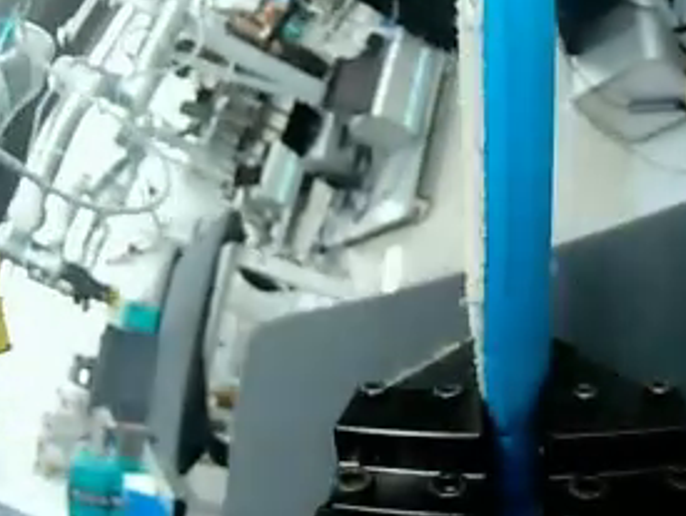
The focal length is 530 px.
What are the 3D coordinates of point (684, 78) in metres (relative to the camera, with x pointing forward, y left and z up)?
(0.757, -0.601, 0.312)

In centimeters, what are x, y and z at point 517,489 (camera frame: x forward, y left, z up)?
(8.2, -2.6, -4.1)

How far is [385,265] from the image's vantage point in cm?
209.1

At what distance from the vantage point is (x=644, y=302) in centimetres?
20.1

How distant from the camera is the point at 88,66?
1292 mm

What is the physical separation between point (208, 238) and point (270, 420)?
105.1cm

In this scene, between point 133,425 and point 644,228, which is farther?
point 133,425

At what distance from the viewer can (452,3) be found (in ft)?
6.342

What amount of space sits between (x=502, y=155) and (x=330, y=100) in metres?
2.030

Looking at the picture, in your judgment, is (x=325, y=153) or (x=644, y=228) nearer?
(x=644, y=228)

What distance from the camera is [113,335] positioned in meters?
2.210

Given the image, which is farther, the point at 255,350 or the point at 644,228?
the point at 255,350

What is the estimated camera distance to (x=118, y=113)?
5.828ft

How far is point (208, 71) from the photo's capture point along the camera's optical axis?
6.970ft

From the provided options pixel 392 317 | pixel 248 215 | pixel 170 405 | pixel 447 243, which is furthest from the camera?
pixel 248 215

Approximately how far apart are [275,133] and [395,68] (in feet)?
6.088

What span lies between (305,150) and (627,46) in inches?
71.51

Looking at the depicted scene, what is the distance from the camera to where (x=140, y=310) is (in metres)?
2.589

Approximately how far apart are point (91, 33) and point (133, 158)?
2.853m

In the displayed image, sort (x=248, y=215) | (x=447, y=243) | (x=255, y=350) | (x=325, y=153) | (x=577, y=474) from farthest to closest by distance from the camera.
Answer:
(x=248, y=215), (x=325, y=153), (x=447, y=243), (x=255, y=350), (x=577, y=474)

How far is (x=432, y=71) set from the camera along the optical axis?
2069 millimetres

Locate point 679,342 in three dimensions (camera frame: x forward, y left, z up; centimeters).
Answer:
(17.9, -13.0, -4.0)

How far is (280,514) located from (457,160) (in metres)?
1.554
